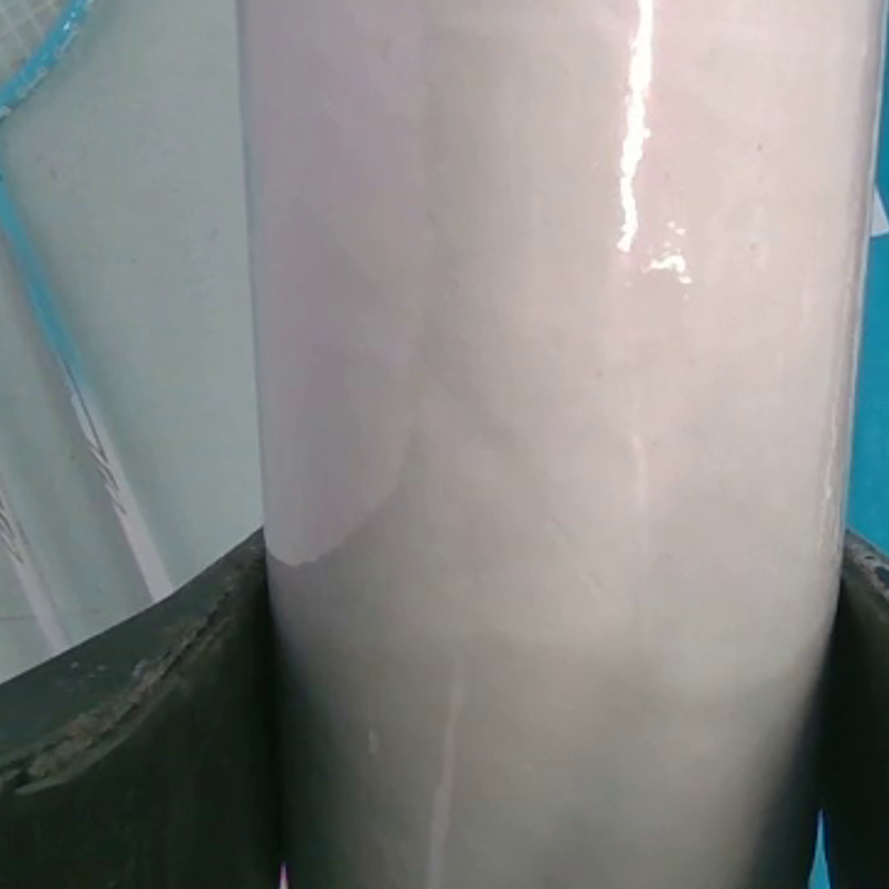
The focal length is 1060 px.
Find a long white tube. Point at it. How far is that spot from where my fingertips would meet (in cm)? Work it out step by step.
Where the fingertips would meet: pixel (558, 536), depth: about 14.9 cm
Long white tube: pixel (560, 1), depth: about 8.0 cm
Forward = object depth - fingertip depth = 8.0 - 14.9 = -6.9 cm
Right of the fingertips: about 0.1 cm
Down from the fingertips: about -4.9 cm
Straight-line distance = sqrt(forward^2 + right^2 + down^2) = sqrt((-6.9)^2 + 0.1^2 + (-4.9)^2) = 8.5 cm
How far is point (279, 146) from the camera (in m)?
0.091
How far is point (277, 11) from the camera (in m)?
0.089
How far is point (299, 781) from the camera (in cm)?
11.0
